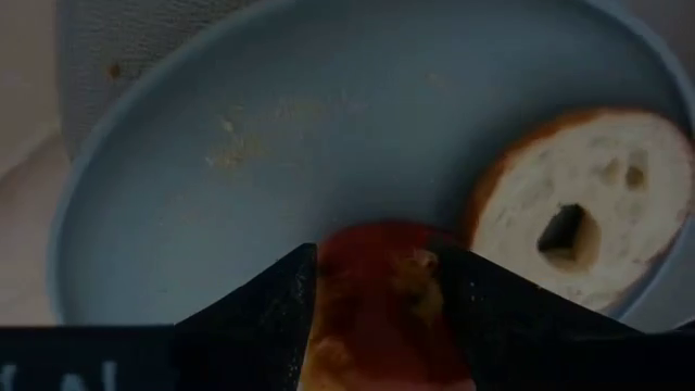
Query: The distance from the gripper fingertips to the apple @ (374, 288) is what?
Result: 0.9 centimetres
